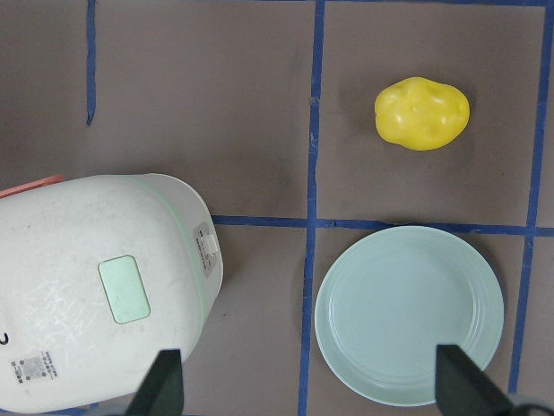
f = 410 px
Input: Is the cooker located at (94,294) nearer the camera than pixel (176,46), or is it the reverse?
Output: the cooker located at (94,294)
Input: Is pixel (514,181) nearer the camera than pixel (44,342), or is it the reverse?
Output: pixel (44,342)
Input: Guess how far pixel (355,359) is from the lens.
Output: approx. 465 mm
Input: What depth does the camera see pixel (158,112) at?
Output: approx. 452 mm
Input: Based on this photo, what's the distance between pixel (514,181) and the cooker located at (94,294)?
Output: approx. 423 mm
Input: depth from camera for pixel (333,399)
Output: approx. 484 mm
